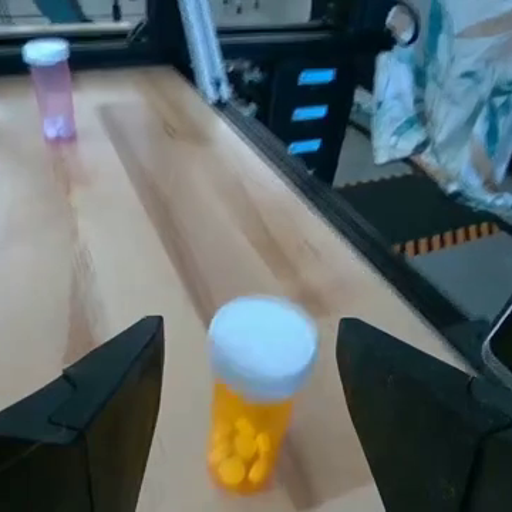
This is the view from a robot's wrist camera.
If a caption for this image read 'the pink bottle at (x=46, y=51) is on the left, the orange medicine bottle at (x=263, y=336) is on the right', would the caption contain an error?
no
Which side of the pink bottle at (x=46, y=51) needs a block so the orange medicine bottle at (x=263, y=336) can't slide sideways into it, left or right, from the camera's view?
right
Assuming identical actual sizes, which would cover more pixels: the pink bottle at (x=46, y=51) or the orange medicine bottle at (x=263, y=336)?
the orange medicine bottle
